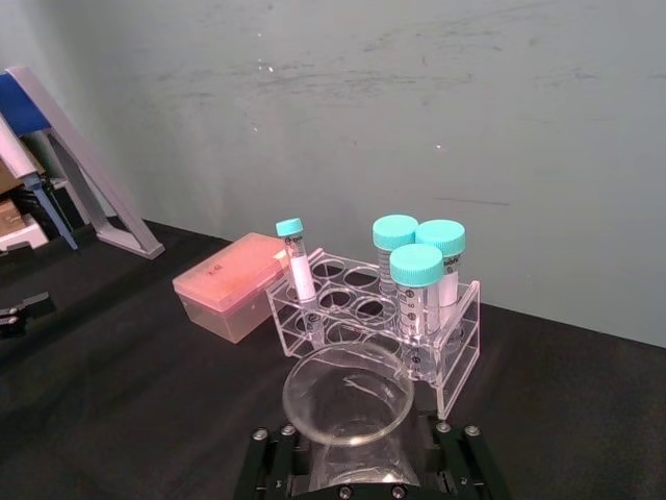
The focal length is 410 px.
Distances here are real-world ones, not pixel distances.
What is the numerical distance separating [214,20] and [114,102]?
533mm

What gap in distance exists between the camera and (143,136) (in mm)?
1155

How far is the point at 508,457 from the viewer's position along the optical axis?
269 mm

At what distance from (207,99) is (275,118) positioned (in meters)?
0.201

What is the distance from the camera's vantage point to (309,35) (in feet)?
2.241

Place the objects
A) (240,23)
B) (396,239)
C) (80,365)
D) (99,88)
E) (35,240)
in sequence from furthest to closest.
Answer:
(35,240)
(99,88)
(240,23)
(80,365)
(396,239)

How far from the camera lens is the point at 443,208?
0.702m

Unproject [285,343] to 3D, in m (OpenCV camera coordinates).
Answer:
(-0.046, 0.090, 0.401)

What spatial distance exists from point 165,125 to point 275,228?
0.403 metres

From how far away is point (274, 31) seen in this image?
72.0 centimetres

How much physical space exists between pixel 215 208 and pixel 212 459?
2.937ft

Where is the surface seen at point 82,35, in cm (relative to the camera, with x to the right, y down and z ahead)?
(-66.3, -57.1, 107.7)

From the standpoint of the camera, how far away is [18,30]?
4.157ft

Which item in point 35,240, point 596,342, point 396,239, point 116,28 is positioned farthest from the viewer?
point 35,240

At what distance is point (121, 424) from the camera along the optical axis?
347 millimetres

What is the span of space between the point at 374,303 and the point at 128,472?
9.80 inches

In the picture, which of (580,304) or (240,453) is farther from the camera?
(580,304)

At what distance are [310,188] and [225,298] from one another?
0.512m

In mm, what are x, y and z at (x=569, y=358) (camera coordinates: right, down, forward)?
(188, 85, 321)

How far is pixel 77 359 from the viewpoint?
1.415 feet

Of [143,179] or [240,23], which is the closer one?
[240,23]

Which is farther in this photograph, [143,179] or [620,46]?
[143,179]

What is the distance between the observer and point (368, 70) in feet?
2.139
